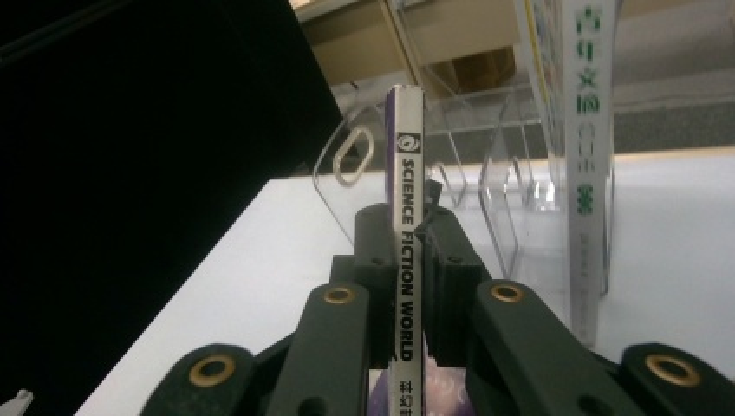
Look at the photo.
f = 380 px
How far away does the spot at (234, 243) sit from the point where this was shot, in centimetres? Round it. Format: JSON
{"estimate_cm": 61}
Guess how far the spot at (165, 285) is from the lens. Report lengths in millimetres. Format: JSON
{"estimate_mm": 1352}
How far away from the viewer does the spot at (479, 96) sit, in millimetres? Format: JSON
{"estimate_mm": 374}
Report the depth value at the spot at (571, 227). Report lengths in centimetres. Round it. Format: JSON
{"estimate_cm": 20}
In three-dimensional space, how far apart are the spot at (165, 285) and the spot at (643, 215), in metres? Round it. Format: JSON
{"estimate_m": 1.43}
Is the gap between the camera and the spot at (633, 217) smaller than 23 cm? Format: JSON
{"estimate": false}
